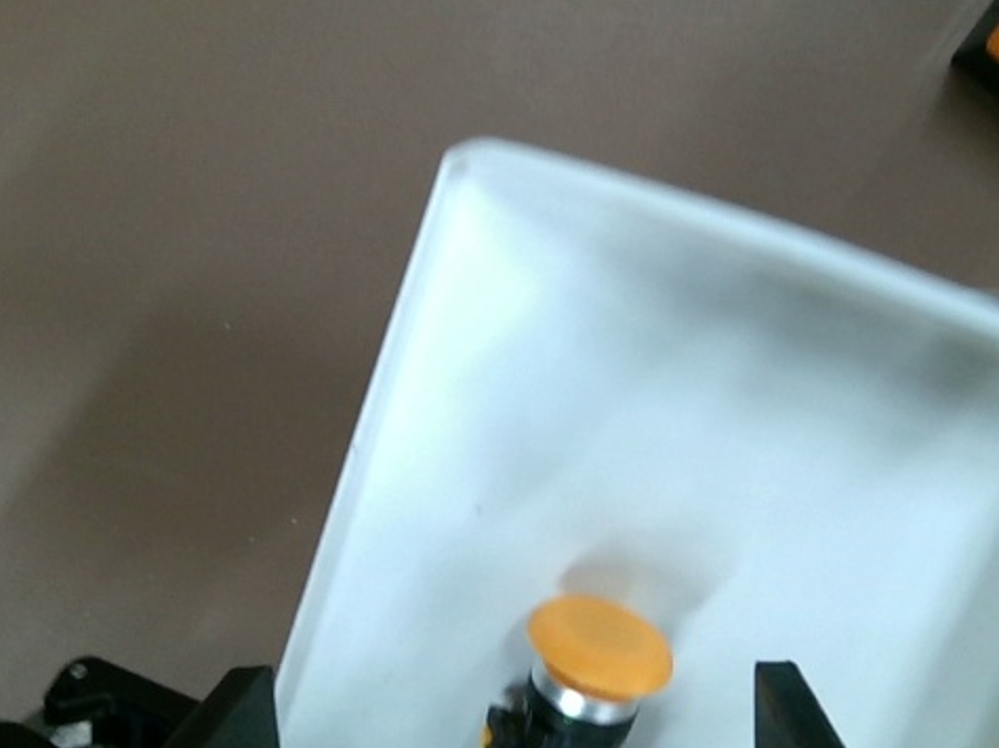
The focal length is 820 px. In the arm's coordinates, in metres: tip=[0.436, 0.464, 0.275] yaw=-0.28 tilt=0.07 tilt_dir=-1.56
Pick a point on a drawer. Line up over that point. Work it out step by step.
Drawer: pixel (524, 402)
Going straight down, the gripper lands at: (522, 561)
Error right in the picture: about 0.002 m
Error up in the picture: about 0.044 m
Picture right, in the arm's axes = (cos(yaw), sin(yaw)) = (cos(-0.28), sin(-0.28)) = (0.961, -0.276)
Picture up, in the arm's axes = (-sin(yaw), cos(yaw)) = (0.276, 0.961)
Move = error right * picture right + error up * picture up = 0.002 * (0.961, -0.276) + 0.044 * (0.276, 0.961) = (0.014, 0.042) m
Goal = tip + move = (0.436, 0.464) + (0.014, 0.042) = (0.450, 0.506) m
Distance to move = sqrt(0.014^2 + 0.042^2) = 0.044 m
Lined up before moving (within 0.02 m)? 0.044 >= 0.02, so no
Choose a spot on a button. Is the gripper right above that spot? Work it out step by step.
Button: pixel (596, 654)
Going straight down, the gripper lands at: (522, 561)
Error right in the picture: about 0.019 m
Error up in the picture: about -0.011 m
Picture right, in the arm's axes = (cos(yaw), sin(yaw)) = (cos(-0.28), sin(-0.28)) = (0.961, -0.276)
Picture up, in the arm's axes = (-sin(yaw), cos(yaw)) = (0.276, 0.961)
Move = error right * picture right + error up * picture up = 0.019 * (0.961, -0.276) + (-0.011) * (0.276, 0.961) = (0.015, -0.016) m
Goal = tip + move = (0.436, 0.464) + (0.015, -0.016) = (0.451, 0.448) m
Distance to move = sqrt(0.015^2 + (-0.016)^2) = 0.022 m
Lined up (within 0.02 m)? 0.022 >= 0.02, so no
